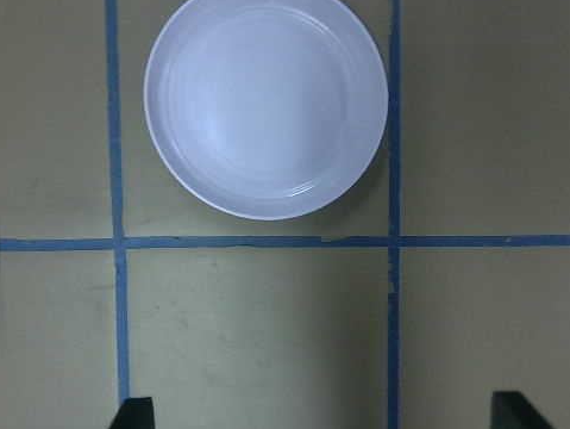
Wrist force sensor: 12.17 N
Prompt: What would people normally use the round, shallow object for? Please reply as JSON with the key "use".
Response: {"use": "holding or serving food"}

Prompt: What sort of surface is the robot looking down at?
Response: A tan surface marked with tape lines

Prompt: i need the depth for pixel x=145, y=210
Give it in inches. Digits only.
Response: 19.1

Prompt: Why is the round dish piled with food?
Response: The round dish isn't piled with food; it's empty.

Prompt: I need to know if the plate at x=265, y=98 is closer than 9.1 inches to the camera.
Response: no

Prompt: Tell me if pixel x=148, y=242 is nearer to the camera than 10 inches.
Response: no

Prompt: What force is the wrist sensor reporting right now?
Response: The wrist force sensor is reporting 12.17 N.

